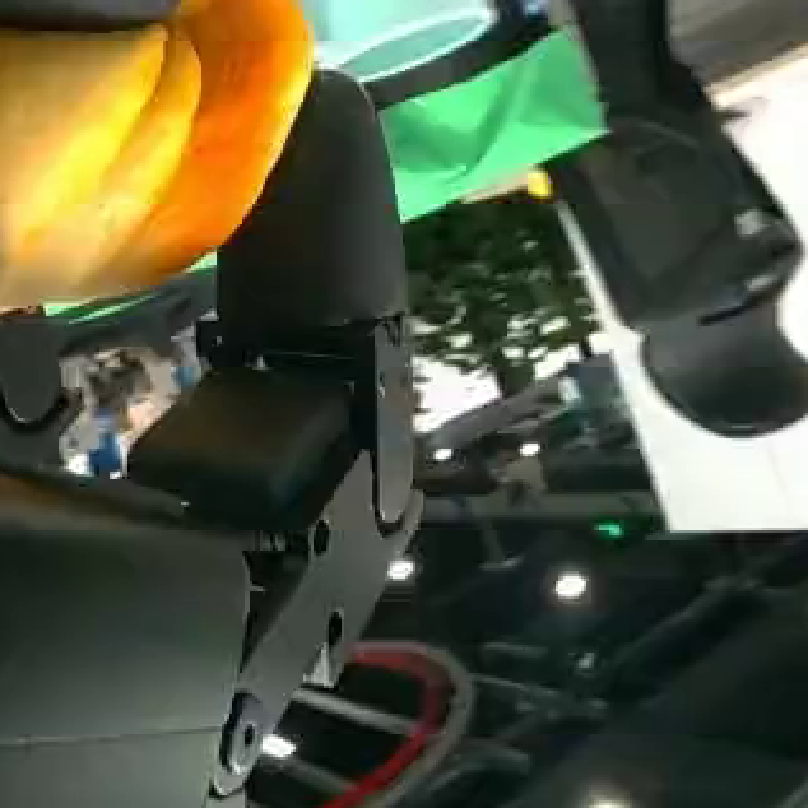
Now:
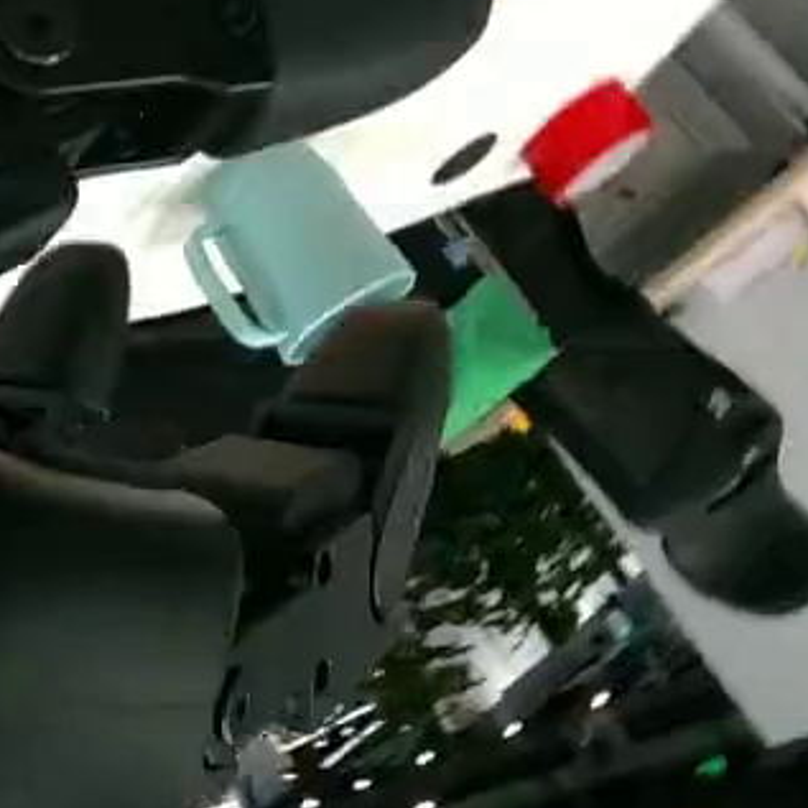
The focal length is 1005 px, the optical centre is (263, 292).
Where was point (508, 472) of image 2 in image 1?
[509, 232]
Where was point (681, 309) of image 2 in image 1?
[741, 117]
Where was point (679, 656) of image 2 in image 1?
[615, 430]
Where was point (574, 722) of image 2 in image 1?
[500, 462]
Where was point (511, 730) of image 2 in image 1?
[440, 454]
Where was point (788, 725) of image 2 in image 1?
[694, 517]
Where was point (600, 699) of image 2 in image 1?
[529, 449]
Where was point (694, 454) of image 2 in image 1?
[707, 265]
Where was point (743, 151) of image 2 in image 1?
out of view
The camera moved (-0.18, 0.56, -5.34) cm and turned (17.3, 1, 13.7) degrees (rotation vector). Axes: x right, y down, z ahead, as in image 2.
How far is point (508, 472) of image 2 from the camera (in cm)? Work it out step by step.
Same point in image 1: (509, 232)
Lens distortion: small
With the camera's turn undone = (509, 232) rotated by (-17.3, -1, -13.7) degrees = (510, 481)
Shift in y = 481 - 472 = 9 px, too small to triangulate
Depth by eye: about 509.0 cm
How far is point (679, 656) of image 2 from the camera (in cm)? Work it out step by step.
Same point in image 1: (615, 430)
Lens distortion: small
With the camera's turn undone = (615, 430) rotated by (-17.3, -1, -13.7) degrees = (684, 661)
Shift in x = 684 - 679 = 5 px, too small to triangulate
Depth by eye: about 477.1 cm
